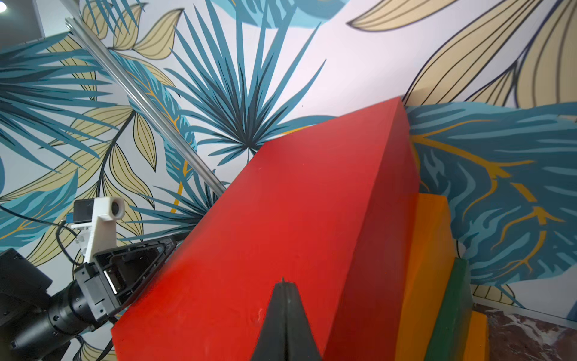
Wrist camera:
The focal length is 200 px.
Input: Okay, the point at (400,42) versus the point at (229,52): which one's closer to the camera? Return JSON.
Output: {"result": "point at (400,42)"}
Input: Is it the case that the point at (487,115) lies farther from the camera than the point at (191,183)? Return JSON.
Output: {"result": false}
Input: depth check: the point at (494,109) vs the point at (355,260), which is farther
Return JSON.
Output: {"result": "point at (494,109)"}
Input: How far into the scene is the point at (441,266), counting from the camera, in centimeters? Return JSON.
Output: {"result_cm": 26.3}
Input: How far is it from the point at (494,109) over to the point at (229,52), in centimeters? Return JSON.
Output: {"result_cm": 41.2}
